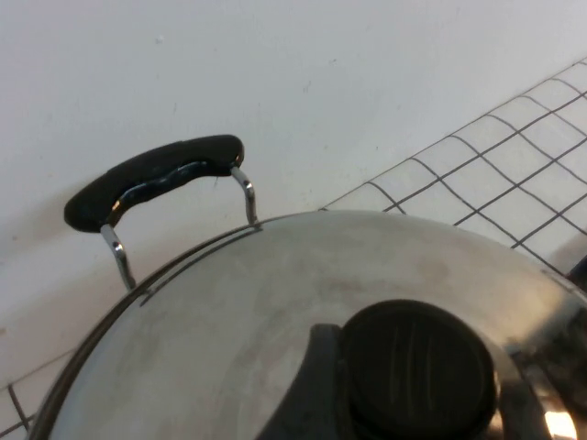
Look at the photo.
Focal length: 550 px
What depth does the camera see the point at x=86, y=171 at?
It's 28.9 cm away.
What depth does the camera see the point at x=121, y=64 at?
It's 26.4 cm away.
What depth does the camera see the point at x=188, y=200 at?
It's 35.6 cm away.
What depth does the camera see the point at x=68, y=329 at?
It's 35.3 cm away.
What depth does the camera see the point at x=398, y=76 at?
It's 38.7 cm away.
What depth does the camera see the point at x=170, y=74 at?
It's 28.2 cm away.
